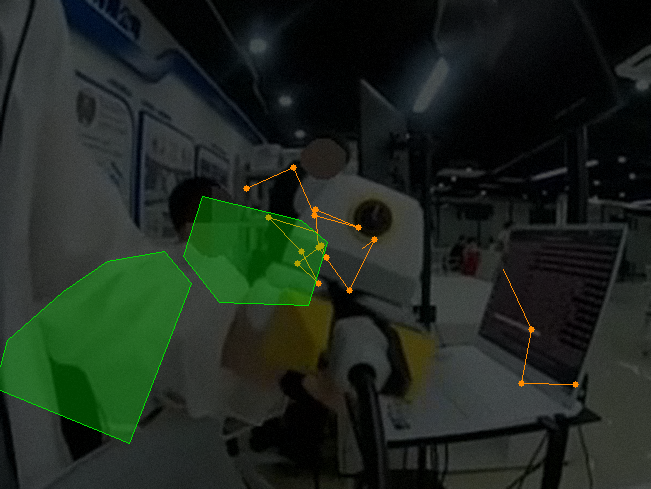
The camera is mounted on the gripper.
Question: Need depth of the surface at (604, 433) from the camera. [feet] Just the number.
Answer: 7.1

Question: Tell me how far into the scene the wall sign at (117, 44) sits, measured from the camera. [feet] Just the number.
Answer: 7.0

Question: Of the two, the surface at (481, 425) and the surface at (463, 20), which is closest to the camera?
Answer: surface at (481, 425)

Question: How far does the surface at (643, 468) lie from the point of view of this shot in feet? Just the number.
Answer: 5.6

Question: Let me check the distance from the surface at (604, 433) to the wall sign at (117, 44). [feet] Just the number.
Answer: 11.6

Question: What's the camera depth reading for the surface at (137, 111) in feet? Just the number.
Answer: 8.1

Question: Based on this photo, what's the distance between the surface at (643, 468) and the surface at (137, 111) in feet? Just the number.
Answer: 11.2

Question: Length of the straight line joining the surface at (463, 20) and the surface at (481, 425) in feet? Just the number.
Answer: 2.1

